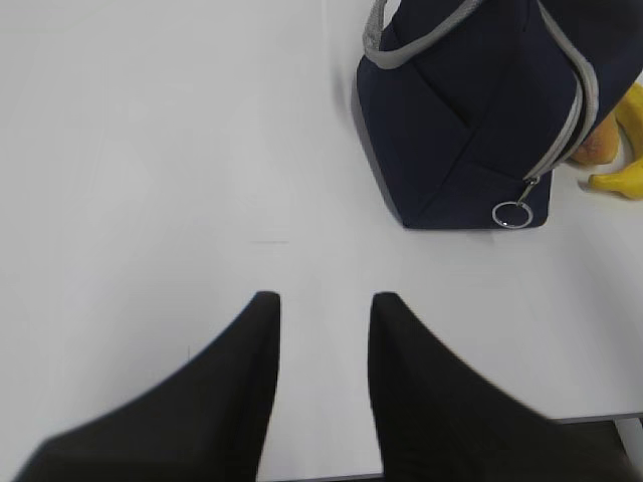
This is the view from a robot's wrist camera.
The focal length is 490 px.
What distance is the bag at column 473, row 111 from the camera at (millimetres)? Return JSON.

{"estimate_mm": 339}

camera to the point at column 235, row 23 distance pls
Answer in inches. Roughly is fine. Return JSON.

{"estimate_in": 23}

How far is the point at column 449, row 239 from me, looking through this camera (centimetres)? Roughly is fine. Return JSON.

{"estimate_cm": 42}

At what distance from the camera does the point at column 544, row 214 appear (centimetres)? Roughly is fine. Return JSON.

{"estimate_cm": 41}

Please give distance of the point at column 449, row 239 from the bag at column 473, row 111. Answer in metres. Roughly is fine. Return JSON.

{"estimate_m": 0.12}

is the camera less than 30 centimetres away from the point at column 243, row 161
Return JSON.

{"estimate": false}

